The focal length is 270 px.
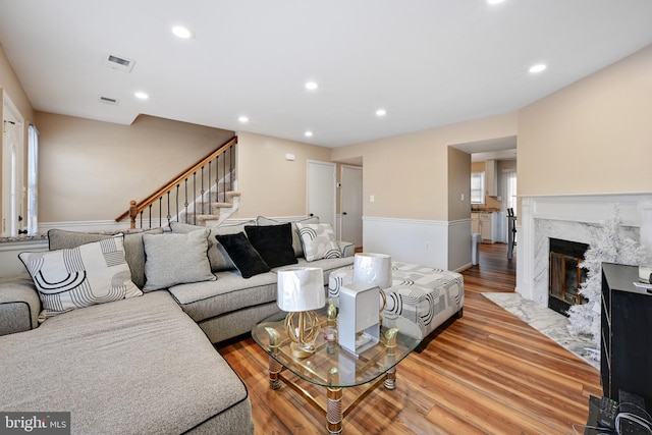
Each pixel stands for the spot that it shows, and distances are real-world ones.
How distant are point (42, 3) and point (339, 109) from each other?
2606 millimetres

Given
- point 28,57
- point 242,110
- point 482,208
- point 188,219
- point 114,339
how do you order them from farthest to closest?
1. point 482,208
2. point 188,219
3. point 242,110
4. point 28,57
5. point 114,339

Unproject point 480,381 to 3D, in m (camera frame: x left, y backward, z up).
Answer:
(-0.98, -1.74, -1.04)

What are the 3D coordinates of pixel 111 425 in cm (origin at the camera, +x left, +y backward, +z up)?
(61, -78, -59)

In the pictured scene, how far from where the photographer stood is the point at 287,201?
5.09m

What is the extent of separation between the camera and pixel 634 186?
2191 millimetres

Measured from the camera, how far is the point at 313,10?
5.45 feet

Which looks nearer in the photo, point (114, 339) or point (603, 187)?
point (114, 339)

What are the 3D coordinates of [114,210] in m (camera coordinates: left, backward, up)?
(3.32, -4.31, 0.11)

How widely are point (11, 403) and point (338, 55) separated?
2536 mm

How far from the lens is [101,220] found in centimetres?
419

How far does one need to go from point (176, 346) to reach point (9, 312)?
94 centimetres

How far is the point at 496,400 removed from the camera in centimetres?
157

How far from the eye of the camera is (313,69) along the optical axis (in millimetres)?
2408

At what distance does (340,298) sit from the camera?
1.38m

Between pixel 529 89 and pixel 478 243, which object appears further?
pixel 478 243

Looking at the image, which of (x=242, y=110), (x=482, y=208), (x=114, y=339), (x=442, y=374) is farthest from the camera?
(x=482, y=208)

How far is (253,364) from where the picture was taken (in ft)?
6.39

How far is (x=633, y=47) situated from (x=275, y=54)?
8.95 ft

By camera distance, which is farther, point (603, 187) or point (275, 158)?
point (275, 158)

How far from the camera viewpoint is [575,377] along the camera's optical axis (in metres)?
1.77

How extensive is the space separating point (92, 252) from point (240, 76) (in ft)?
6.12

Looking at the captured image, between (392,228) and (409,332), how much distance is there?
131 inches
